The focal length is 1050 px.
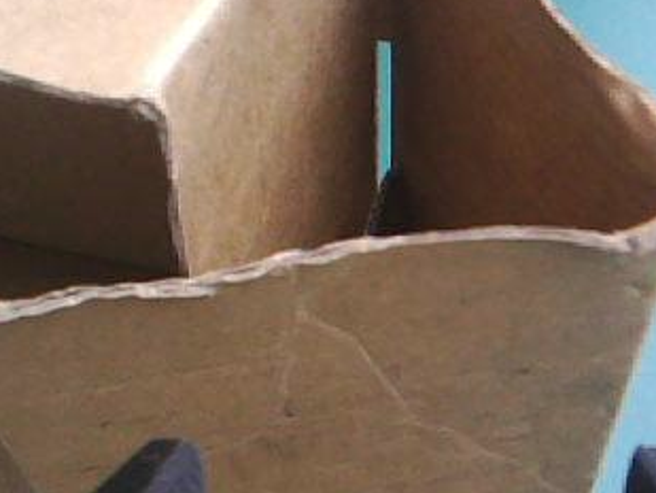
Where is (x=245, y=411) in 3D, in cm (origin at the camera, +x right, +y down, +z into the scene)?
(-1.3, 2.5, 16.1)

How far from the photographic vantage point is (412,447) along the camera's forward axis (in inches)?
7.09

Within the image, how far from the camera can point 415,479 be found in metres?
0.190

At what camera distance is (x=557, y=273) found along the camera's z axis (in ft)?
0.470

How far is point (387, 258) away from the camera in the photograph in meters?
0.136

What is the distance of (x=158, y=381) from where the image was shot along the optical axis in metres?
0.151

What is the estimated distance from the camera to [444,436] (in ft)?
0.587

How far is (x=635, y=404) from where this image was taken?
0.322 meters

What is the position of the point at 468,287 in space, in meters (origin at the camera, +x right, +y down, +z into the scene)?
(0.019, 0.006, 0.144)

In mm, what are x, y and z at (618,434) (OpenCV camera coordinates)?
(89, 58, 317)

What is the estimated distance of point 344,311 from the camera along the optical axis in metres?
0.144

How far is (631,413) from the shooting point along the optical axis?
32.0 cm
